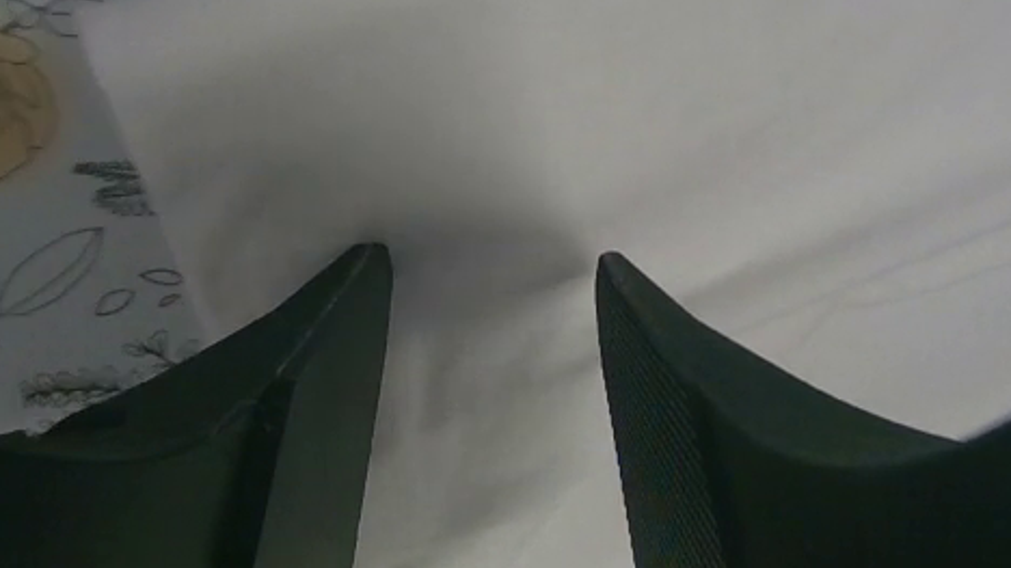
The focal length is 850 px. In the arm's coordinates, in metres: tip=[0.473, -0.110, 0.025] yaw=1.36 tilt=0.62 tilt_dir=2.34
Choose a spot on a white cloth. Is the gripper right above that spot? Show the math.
White cloth: at (863, 76)
Spot straight below the gripper: (464, 242)
Gap right in the image ≈ 0.087 m
Gap up in the image ≈ 0.024 m
Image right, in the arm's axes = (cos(yaw), sin(yaw)) = (cos(1.36), sin(1.36)) = (0.209, 0.978)
Image up, in the arm's axes = (-sin(yaw), cos(yaw)) = (-0.978, 0.209)
Move = gap right × image right + gap up × image up = 0.087 × (0.209, 0.978) + 0.024 × (-0.978, 0.209) = (-0.005, 0.090) m
Goal = tip + move = (0.473, -0.110) + (-0.005, 0.090) = (0.468, -0.020) m
Length of the move = √((-0.005)² + 0.090²) = 0.090 m
Lined up (within 0.02 m)? 0.090 ≥ 0.02, so no
